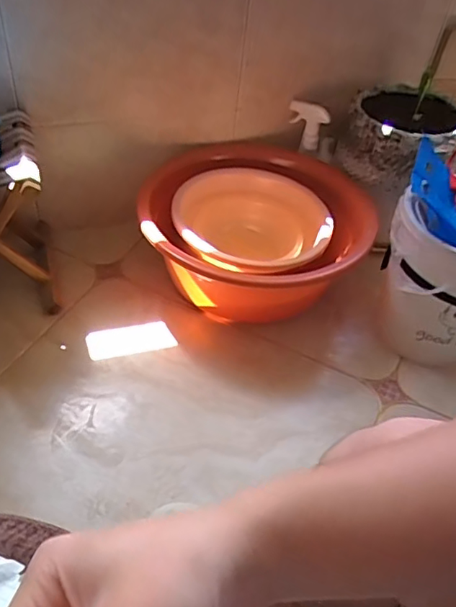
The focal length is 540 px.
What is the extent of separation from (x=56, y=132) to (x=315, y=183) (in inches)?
21.53

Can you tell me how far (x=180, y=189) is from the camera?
1.183m

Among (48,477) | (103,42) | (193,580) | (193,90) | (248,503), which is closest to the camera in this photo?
(193,580)

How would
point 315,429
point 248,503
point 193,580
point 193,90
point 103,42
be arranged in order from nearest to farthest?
point 193,580 < point 248,503 < point 315,429 < point 103,42 < point 193,90

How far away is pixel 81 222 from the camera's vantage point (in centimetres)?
127.7

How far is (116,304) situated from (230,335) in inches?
9.68

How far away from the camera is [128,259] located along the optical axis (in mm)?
1173

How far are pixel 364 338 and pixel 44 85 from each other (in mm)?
801

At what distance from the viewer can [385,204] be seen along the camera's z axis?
45.25 inches

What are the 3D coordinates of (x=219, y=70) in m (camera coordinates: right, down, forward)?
(-0.020, -0.466, 1.113)

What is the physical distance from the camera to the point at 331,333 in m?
1.095

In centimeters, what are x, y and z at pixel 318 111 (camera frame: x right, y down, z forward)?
(19.0, -40.7, 119.0)

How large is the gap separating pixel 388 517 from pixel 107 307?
35.27 inches

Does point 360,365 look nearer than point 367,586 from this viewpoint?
No

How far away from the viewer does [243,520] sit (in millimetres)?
226

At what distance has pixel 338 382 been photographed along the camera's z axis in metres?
0.987

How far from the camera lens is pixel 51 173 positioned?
1166 mm

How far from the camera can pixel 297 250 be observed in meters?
1.109

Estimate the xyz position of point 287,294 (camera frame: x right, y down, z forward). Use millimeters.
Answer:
(100, -15, 937)

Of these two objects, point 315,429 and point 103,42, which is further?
point 103,42

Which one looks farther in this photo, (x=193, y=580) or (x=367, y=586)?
(x=367, y=586)

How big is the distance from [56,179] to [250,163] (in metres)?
0.428

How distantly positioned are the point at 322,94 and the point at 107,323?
2.446 ft
